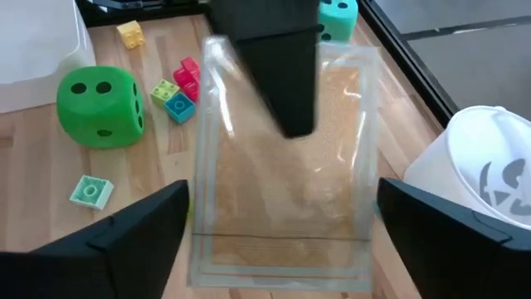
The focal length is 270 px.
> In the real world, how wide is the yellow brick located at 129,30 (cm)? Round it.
3 cm, roughly.
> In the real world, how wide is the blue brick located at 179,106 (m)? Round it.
0.04 m
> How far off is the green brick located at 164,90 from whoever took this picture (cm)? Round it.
Roughly 40 cm from the viewpoint.
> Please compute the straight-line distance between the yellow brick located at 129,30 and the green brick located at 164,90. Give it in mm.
~133 mm
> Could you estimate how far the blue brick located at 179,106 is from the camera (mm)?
That's 393 mm.
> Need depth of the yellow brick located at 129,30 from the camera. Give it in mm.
434 mm or so.
